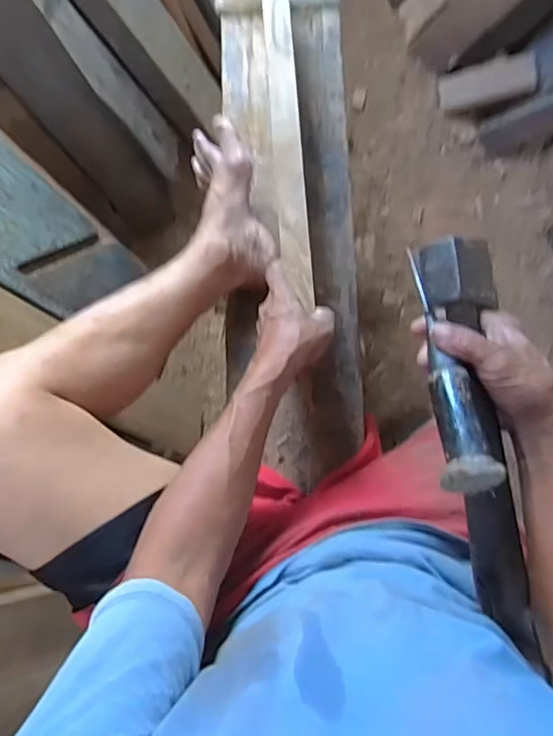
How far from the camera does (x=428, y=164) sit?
1.38 metres

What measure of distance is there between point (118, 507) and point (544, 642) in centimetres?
38.0

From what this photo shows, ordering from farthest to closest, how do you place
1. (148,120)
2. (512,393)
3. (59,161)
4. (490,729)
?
(148,120)
(59,161)
(512,393)
(490,729)

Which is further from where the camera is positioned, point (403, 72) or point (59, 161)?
point (403, 72)

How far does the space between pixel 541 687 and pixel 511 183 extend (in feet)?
4.33

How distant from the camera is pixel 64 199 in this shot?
0.87 m

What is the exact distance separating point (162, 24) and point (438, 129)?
73.3cm

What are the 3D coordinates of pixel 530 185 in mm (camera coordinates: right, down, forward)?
(656, -476, 1385)

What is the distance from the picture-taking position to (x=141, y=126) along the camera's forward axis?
1137 millimetres

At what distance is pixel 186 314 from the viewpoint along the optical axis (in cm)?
63.4

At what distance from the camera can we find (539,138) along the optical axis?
1.34 m

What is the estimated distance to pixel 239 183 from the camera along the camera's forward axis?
2.252ft

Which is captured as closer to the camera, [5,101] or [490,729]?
[490,729]

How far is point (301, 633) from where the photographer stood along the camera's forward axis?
0.38m

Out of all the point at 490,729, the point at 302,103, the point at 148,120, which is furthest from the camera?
the point at 148,120

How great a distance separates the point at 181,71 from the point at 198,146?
49.9 centimetres

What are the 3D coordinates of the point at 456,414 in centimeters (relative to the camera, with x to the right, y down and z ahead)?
(14.5, 3.6, 44.4)

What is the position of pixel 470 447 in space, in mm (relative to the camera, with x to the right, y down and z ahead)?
(150, 61, 426)

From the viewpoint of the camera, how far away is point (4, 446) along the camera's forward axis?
1.499 feet

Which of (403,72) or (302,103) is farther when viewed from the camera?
(403,72)

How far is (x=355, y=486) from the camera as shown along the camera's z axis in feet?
2.01

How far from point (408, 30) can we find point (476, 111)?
10.86 inches

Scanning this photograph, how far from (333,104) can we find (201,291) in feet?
1.22
